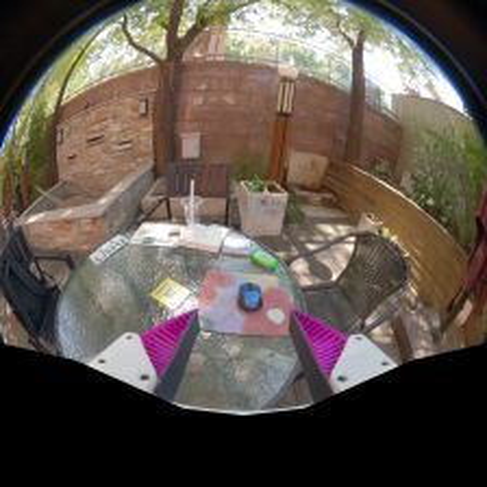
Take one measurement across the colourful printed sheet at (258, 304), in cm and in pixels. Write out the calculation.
True span ≈ 24.4 cm
Opposite edges: (201, 299), (292, 308)
Span in pixels = √((292 - 201)² + (308 - 299)²) = 91 px
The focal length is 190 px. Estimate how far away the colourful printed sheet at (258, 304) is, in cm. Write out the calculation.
Distance from the camera = focal length · true span / span in pixels = 190 · 24.4 / 91 = 50.9 cm
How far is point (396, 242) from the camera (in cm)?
183.6
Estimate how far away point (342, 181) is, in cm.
292.0
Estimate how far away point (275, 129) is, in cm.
197.6
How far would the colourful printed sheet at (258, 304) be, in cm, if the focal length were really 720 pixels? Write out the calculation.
Distance from the camera = focal length · true span / span in pixels = 720 · 24.4 / 91 = 193.1 cm
